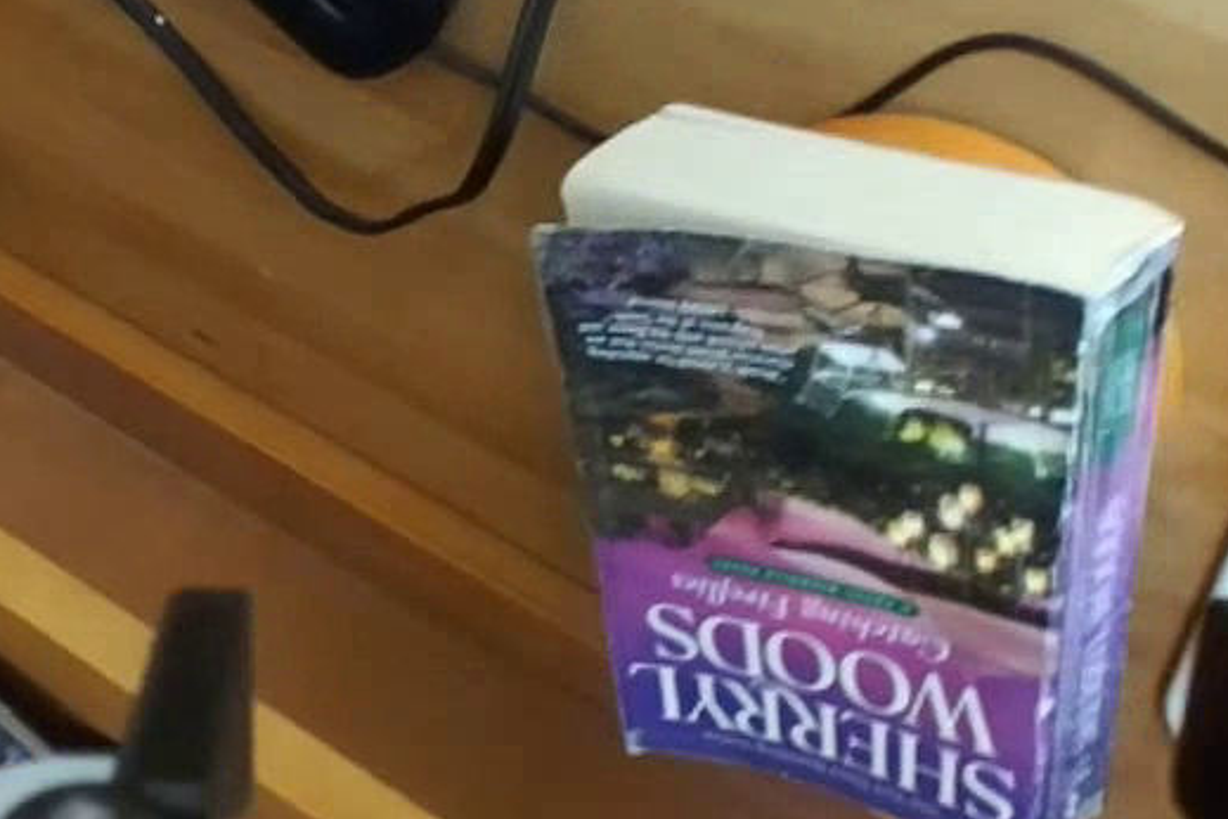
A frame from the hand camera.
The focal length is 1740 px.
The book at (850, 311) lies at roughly 316 millimetres from the camera.
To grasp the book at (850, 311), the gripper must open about 113 millimetres.
